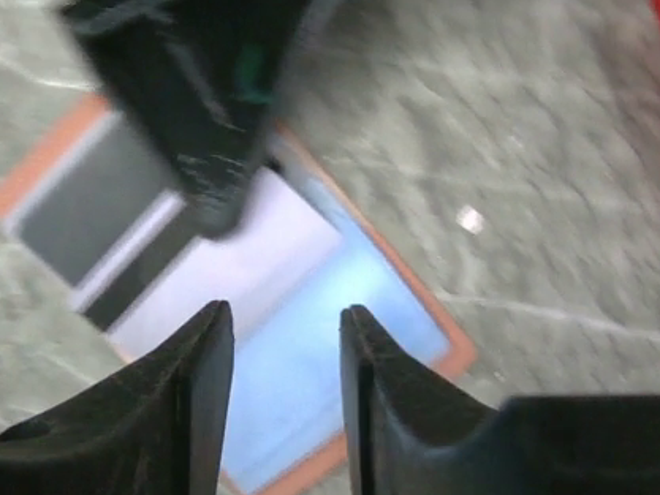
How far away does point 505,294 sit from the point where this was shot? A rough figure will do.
roughly 0.21m
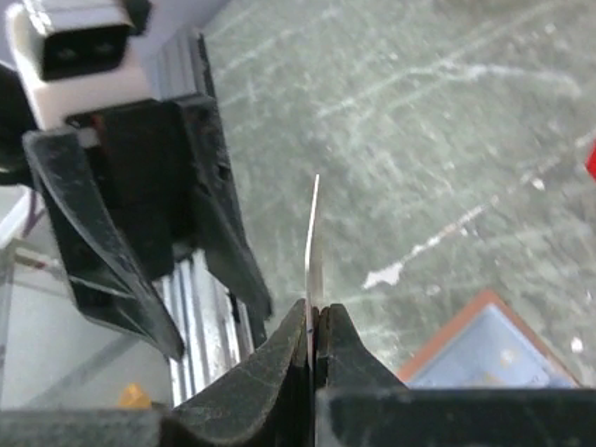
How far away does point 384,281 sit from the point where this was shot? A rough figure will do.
roughly 0.42m
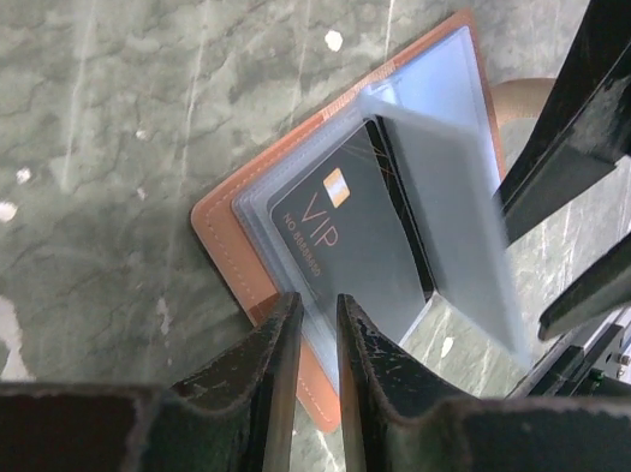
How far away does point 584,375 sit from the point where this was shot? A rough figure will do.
roughly 0.39m
